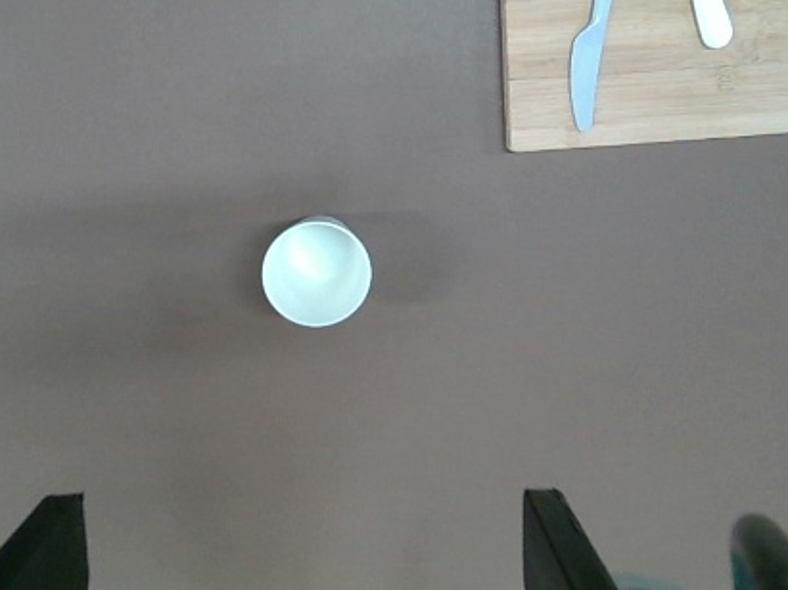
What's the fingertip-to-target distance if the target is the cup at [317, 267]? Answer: The gap from the gripper tips to the cup at [317, 267] is around 17.0 in.
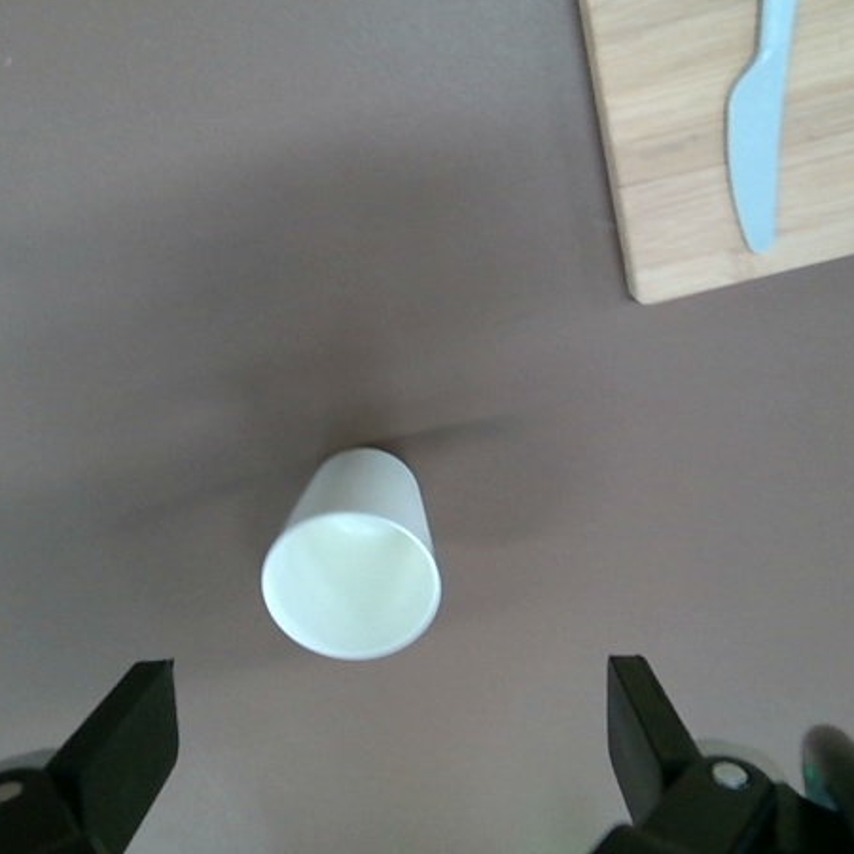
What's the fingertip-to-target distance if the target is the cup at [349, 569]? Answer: The gap from the gripper tips to the cup at [349, 569] is around 8.3 in.
